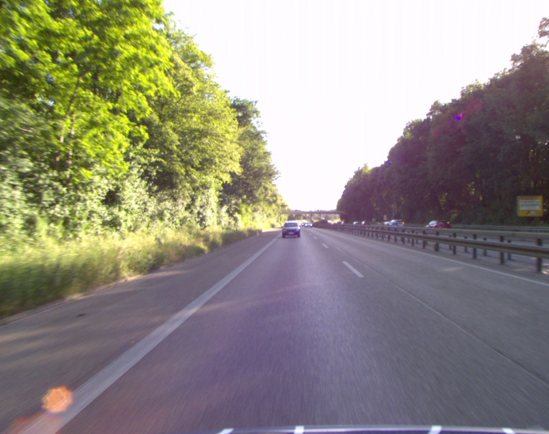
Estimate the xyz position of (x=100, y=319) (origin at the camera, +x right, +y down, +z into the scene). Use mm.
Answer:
(-3122, 1869, 7534)

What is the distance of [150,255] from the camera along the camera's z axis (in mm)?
14393

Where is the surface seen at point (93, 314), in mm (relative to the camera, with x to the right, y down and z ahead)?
(-3466, 1888, 8042)

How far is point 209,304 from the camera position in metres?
8.45

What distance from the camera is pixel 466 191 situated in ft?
183

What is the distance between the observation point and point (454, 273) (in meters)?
11.2

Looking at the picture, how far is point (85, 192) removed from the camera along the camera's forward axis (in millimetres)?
16109

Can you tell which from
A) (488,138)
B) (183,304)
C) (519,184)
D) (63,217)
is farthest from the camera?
(519,184)

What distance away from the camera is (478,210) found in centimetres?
5150

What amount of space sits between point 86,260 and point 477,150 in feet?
141

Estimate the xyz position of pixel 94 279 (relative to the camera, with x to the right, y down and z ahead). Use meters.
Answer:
(-4.46, 1.58, 10.44)

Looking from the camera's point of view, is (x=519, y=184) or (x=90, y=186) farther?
(x=519, y=184)

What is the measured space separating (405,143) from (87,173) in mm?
58875

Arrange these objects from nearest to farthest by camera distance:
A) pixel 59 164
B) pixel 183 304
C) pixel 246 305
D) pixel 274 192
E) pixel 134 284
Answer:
1. pixel 246 305
2. pixel 183 304
3. pixel 134 284
4. pixel 59 164
5. pixel 274 192

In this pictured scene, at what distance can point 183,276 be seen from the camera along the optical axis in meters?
13.2

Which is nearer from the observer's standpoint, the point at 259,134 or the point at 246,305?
the point at 246,305

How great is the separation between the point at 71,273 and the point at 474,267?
11.0 metres

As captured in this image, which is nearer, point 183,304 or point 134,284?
point 183,304

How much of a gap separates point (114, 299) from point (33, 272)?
173 cm

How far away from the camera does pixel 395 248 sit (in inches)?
830

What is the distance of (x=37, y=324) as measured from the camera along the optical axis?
24.4ft

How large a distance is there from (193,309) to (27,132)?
9.56m

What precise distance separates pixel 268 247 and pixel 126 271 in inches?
520
